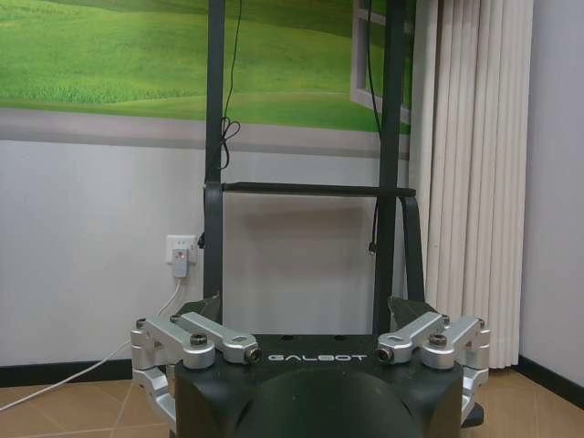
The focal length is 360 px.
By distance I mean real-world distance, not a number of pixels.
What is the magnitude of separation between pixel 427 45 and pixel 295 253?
2.403ft

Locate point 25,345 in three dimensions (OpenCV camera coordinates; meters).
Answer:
(-0.731, 0.342, 0.980)

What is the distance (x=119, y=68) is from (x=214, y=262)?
2.042 ft

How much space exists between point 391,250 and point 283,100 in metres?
0.556

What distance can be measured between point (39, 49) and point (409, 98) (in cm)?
107.2

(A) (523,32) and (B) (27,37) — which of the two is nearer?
(B) (27,37)

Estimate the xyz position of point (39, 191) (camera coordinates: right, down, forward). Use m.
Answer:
(-0.675, -0.085, 0.959)

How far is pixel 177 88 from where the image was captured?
1012 millimetres

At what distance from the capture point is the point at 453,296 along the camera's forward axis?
108.7cm

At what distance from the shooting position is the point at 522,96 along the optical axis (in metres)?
1.082

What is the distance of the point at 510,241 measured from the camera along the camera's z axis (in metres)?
1.108

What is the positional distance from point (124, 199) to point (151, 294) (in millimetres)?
285

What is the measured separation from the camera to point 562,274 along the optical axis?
3.374ft

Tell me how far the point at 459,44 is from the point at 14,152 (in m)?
1.280

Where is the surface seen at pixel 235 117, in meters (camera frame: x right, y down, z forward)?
(-0.156, -0.311, 1.056)

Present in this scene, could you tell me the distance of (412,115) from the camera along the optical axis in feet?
3.641

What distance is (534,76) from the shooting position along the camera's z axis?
1.107 m

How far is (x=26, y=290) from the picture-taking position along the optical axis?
0.971m

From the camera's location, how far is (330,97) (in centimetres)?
110.8

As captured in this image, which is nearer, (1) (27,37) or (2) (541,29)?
(1) (27,37)
